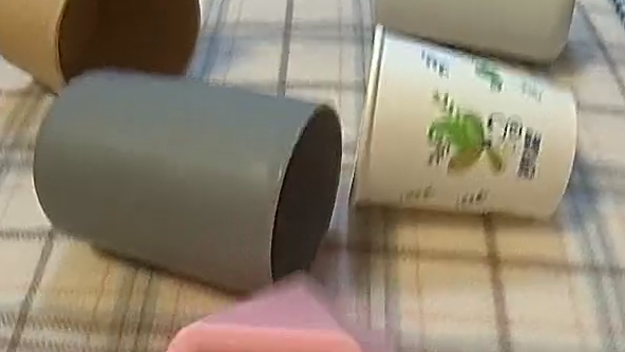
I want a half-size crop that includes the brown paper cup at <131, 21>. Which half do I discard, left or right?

Right.

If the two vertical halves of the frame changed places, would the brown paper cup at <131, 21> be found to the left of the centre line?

No.

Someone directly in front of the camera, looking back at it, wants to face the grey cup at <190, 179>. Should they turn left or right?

Right.

